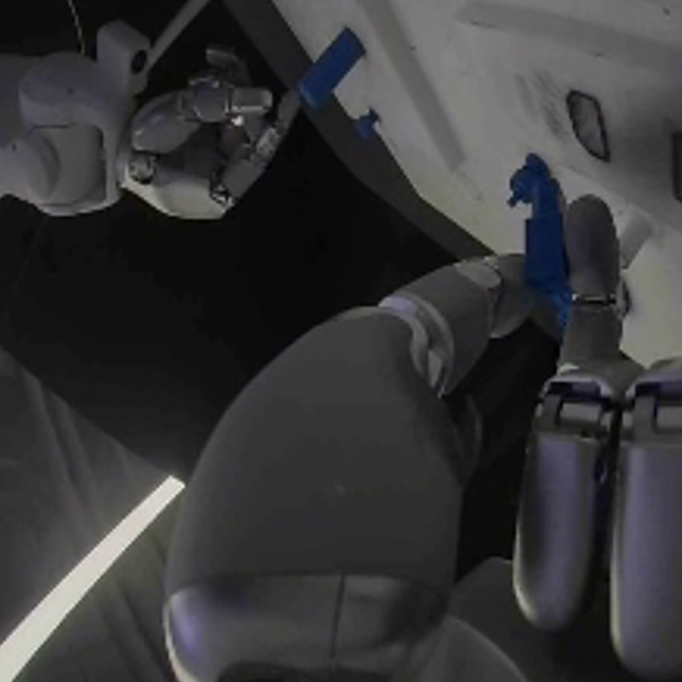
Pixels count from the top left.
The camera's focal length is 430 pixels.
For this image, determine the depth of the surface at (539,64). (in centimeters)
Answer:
10.7 cm
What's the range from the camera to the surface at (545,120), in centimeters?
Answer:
12.6 cm
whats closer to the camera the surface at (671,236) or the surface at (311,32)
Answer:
the surface at (671,236)
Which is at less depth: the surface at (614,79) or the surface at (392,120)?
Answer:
the surface at (614,79)
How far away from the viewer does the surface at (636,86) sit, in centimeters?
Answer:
7.9 cm
